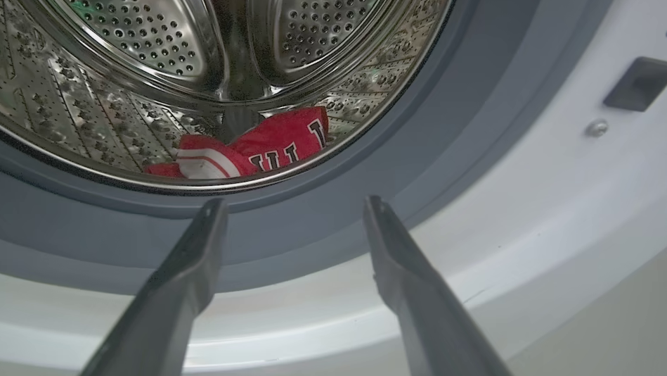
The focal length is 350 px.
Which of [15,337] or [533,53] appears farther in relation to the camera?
[15,337]

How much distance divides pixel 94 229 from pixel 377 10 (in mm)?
447

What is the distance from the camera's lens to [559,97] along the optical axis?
0.148 m

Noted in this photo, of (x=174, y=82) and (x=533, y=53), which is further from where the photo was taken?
(x=174, y=82)

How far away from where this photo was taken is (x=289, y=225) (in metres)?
0.212

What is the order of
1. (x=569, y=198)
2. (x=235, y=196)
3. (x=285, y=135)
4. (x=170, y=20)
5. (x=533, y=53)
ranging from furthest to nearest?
(x=170, y=20)
(x=285, y=135)
(x=235, y=196)
(x=569, y=198)
(x=533, y=53)

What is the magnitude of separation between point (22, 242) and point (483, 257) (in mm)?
262

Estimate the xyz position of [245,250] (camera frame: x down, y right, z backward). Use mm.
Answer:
(37, -53, -204)

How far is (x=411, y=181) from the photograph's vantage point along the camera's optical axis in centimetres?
17.2

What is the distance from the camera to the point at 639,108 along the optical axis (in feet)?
0.506

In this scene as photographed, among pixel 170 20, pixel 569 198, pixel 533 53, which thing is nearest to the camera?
pixel 533 53

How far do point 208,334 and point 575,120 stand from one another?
260 mm

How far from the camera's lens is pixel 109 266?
0.186m

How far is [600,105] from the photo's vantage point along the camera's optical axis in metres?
0.152

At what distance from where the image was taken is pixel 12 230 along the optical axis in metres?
0.168

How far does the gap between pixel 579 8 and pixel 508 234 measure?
0.124m

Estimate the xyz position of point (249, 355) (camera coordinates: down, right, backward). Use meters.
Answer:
(0.127, -0.064, -0.256)

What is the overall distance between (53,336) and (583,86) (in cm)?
34.0

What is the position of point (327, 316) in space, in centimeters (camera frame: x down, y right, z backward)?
(9.4, -0.5, -25.3)

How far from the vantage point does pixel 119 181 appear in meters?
0.244

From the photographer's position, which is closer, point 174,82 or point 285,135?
point 285,135

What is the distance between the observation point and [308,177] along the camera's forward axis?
242mm

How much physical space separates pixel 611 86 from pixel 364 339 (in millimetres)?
204
